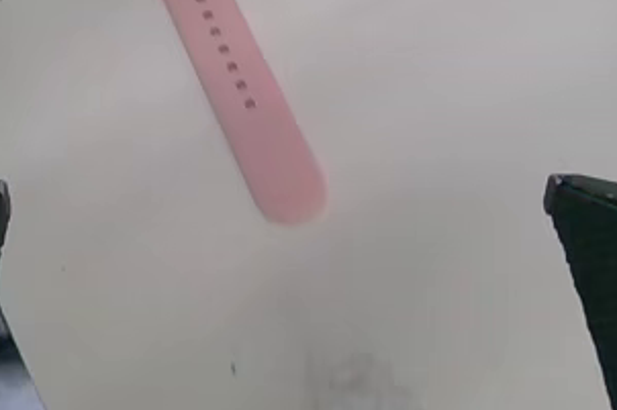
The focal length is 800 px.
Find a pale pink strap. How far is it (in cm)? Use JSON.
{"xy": [276, 164], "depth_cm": 22.0}
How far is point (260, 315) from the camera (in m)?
0.205
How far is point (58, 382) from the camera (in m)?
0.202
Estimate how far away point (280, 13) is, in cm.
23.8
